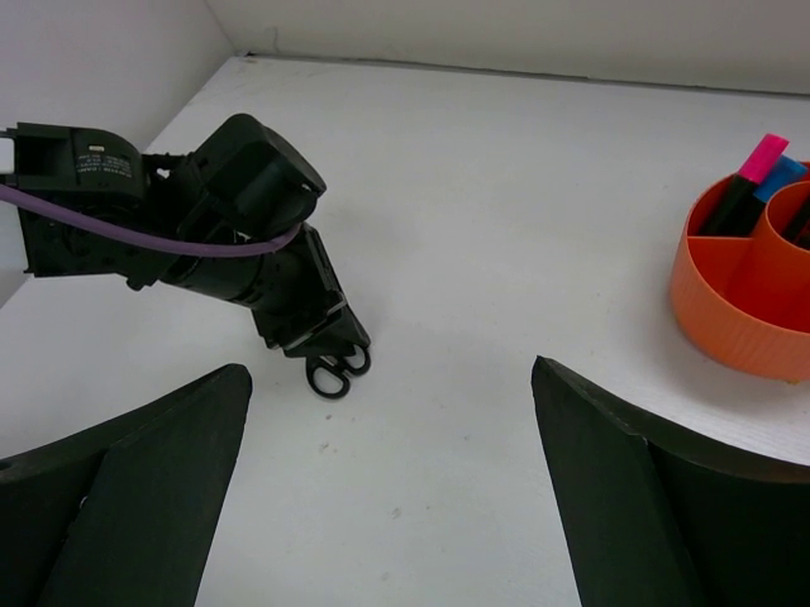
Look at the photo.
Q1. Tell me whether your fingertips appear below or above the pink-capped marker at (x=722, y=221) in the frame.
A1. The fingertips appear below the pink-capped marker at (x=722, y=221) in the frame.

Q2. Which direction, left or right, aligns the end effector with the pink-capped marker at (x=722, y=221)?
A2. In the photo, the pink-capped marker at (x=722, y=221) is found to the right of the gripper.

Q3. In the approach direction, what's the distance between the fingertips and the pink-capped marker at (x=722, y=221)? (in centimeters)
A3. The along-axis distance from the fingertips to the pink-capped marker at (x=722, y=221) works out to 20.3cm.

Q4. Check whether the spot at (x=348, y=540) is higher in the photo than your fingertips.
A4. No.

